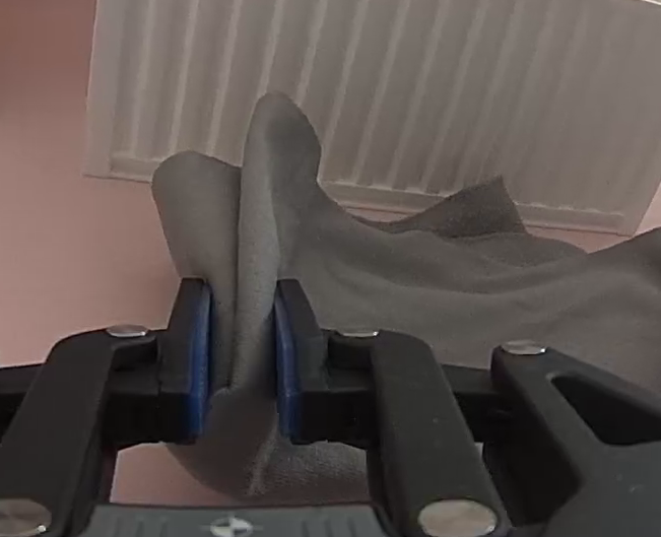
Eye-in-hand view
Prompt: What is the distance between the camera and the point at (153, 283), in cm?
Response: 21.0

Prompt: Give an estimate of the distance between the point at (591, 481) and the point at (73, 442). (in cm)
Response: 5.2

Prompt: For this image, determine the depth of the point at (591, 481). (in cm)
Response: 7.1

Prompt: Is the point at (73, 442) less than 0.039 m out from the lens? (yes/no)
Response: No.

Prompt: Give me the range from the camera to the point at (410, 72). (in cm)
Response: 23.2

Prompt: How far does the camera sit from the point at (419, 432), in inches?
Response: 3.2

